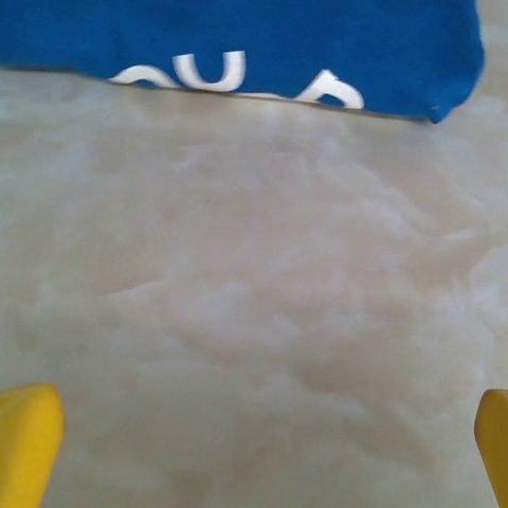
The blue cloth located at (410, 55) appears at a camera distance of 175mm.
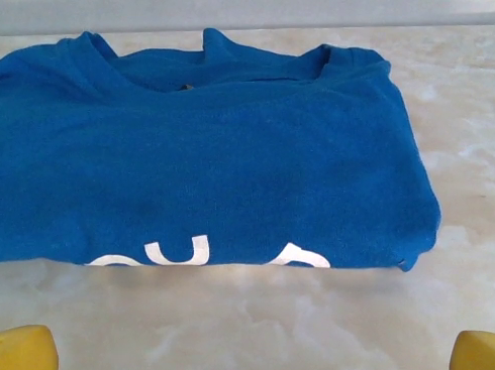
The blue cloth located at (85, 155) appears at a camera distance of 191mm.
